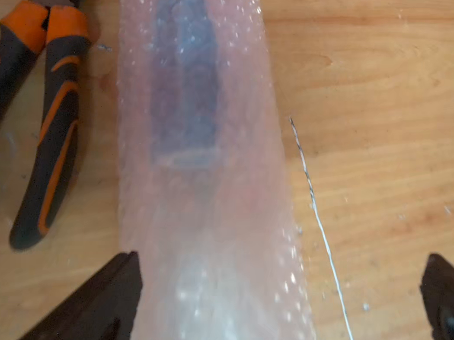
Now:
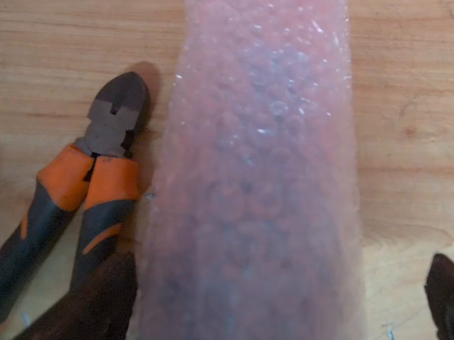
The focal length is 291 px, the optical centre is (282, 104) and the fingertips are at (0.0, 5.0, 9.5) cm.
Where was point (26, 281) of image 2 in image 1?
[6, 102]
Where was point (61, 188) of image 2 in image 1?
[24, 29]
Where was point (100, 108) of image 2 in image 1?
out of view
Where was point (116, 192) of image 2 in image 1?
[72, 29]
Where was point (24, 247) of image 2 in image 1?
[1, 71]
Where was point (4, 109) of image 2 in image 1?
out of view
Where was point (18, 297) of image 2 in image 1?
[2, 115]
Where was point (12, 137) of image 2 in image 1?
out of view
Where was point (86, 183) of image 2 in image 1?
[44, 29]
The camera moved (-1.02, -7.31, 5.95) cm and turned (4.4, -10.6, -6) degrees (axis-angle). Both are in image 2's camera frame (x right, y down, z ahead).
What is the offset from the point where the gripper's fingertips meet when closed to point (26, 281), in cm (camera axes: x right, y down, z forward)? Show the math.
Same point in image 1: (6, 102)
Lens distortion: small
With the camera's turn undone = (6, 102) rotated by (-4.4, 10.6, 6) degrees = (94, 101)
Disparity in y = 101 - 281 = -180 px
Pixels from centre = 101 - 104 = -3 px
Depth = (focal length * move down - pixels from centre * move ahead) / disparity = (291 * (-7.31) - (-3) * 5.95) / (-180) = (-2127.21 - (-17.85)) / (-180) = -2109.36 / (-180) = 11.7 cm
Right of the camera: about -10.4 cm
Down from the camera: about 6.7 cm
Offset = (right, down, depth) - fingertips = (-10.4, 6.7, 11.7) - (0.0, 5.0, 9.5) = (-10.4, 1.7, 2.2) cm
Between the fingers? no
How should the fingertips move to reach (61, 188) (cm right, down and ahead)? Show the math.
Same point in image 1: (24, 29)
Lens distortion: small
With the camera's turn undone = (24, 29) rotated by (-4.4, 10.6, 6) degrees = (117, 40)
Disparity in y = 40 - 188 = -148 px
Pixels from centre = 40 - 104 = -64 px
Depth = (focal length * move down - pixels from centre * move ahead) / disparity = (291 * (-7.31) - (-64) * 5.95) / (-148) = (-2127.21 - (-380.8)) / (-148) = -1746.41 / (-148) = 11.8 cm
Right of the camera: about -9.0 cm
Down from the camera: about 3.2 cm
Offset = (right, down, depth) - fingertips = (-9.0, 3.2, 11.8) - (0.0, 5.0, 9.5) = (-9.0, -1.8, 2.3) cm
Between the fingers? no
